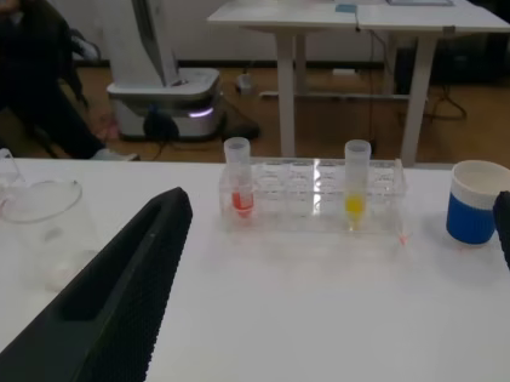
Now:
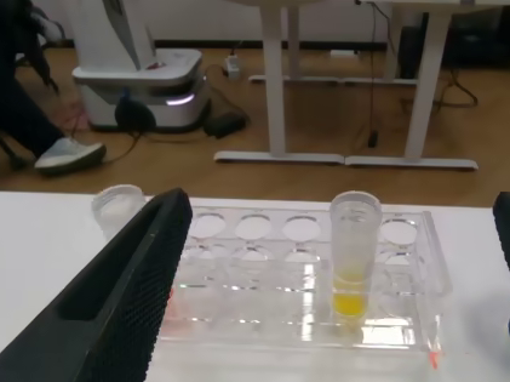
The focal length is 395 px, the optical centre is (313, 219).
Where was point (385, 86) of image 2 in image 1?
[383, 101]
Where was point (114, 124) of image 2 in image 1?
[142, 134]
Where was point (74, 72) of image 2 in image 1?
[109, 88]
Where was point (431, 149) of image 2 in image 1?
[425, 156]
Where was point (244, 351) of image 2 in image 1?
[294, 238]
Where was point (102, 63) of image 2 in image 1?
[133, 81]
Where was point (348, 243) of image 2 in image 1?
[354, 165]
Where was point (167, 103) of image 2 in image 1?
[190, 116]
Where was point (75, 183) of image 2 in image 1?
hidden
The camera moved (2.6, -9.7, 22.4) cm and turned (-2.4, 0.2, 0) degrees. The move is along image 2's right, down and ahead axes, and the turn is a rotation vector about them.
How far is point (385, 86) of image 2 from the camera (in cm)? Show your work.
Match in image 1: (383, 101)
Lens distortion: small
Without the rotation = (383, 101) rotated by (2.4, -0.2, 0) degrees = (383, 83)
Disparity in y = 83 - 86 = -3 px, too small to triangulate
Estimated depth: about 245.7 cm
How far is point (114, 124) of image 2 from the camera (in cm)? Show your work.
Match in image 1: (142, 134)
Lens distortion: small
Without the rotation = (142, 134) rotated by (2.4, -0.2, 0) degrees = (139, 116)
Disparity in x = 139 - 114 = 25 px
Pixels from centre = 139 - 313 = -174 px
Depth = (focal length * move right - pixels from centre * move ahead) / disparity = (395 * 2.6 - (-174) * 22.4) / 25 = (1027 - (-3897.6)) / 25 = 4924.6 / 25 = 197.0 cm
